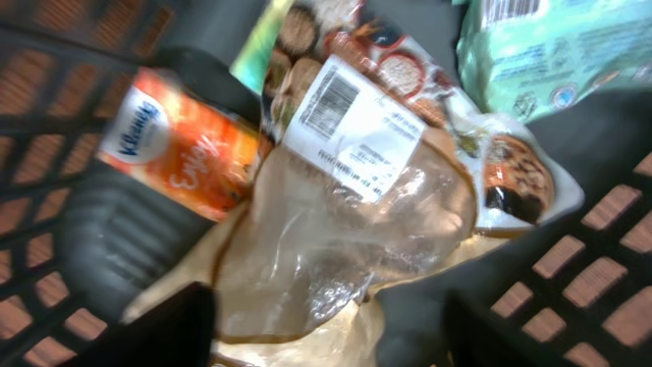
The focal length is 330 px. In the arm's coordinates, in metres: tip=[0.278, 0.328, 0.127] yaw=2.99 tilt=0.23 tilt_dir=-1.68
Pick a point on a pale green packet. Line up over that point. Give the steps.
Pale green packet: at (546, 50)
Spot straight below the gripper: (327, 201)
Offset right in the picture ≈ 0.103 m
Offset up in the picture ≈ 0.082 m
Picture right, in the arm's axes = (cos(yaw), sin(yaw)) = (cos(2.99), sin(2.99)) = (-0.989, 0.151)
Picture up, in the arm's axes = (-sin(yaw), cos(yaw)) = (-0.151, -0.989)
Move = offset right × picture right + offset up × picture up = 0.103 × (-0.989, 0.151) + 0.082 × (-0.151, -0.989) = (-0.114, -0.066) m
New position = tip + move = (0.278, 0.328) + (-0.114, -0.066) = (0.164, 0.262) m
Distance to move = √((-0.114)² + (-0.066)²) = 0.132 m
Lined up before moving (within 0.02 m)? 0.132 ≥ 0.02, so no
